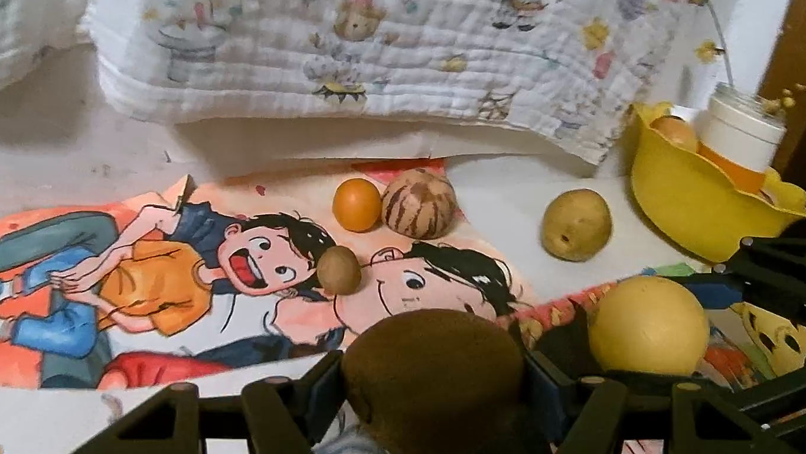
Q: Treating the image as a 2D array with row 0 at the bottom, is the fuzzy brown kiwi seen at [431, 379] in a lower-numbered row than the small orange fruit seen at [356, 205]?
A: Yes
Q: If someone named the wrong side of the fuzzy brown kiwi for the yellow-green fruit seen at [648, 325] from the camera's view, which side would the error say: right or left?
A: Left
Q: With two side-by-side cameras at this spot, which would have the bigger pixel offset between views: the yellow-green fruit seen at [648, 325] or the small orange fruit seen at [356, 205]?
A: The yellow-green fruit
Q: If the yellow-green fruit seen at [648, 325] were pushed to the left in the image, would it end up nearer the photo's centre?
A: Yes
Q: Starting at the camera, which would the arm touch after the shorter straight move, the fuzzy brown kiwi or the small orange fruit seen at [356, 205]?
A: The fuzzy brown kiwi
